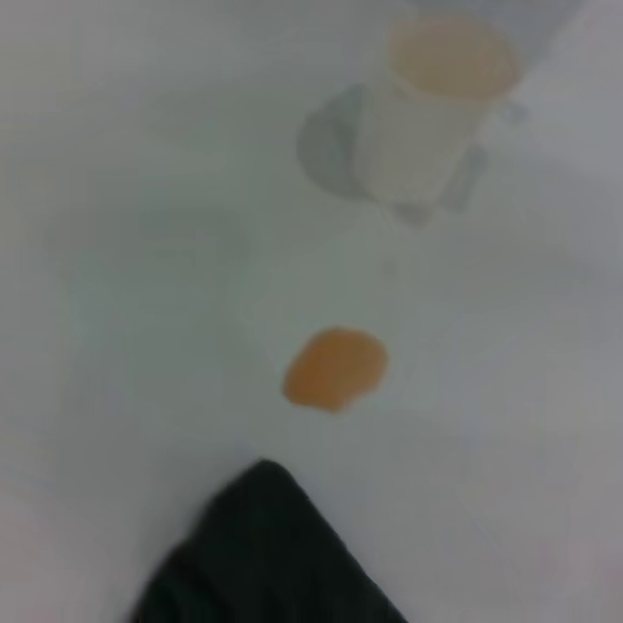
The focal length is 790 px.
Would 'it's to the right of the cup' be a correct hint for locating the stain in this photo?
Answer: No.
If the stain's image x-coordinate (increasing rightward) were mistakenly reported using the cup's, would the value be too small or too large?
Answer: Too large.
